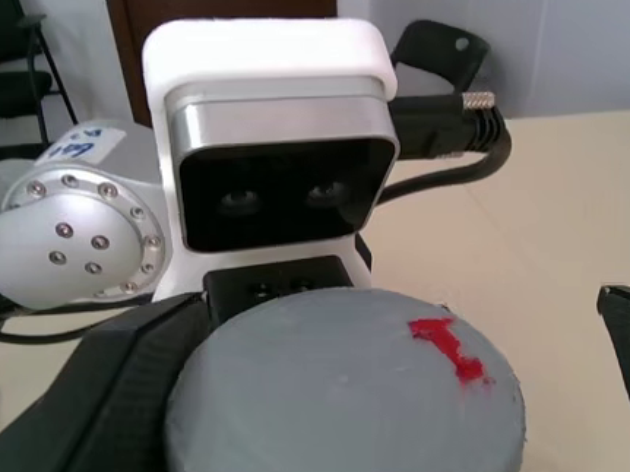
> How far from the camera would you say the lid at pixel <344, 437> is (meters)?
0.067 meters.
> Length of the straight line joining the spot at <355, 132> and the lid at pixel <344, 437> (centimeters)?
5.7 centimeters.
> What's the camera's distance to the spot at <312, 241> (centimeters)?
13.7 centimeters.
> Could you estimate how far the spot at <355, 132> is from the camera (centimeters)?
10.5 centimeters.
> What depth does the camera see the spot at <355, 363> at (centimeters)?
7.7 centimeters.
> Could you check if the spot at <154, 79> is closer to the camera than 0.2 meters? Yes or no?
Yes.
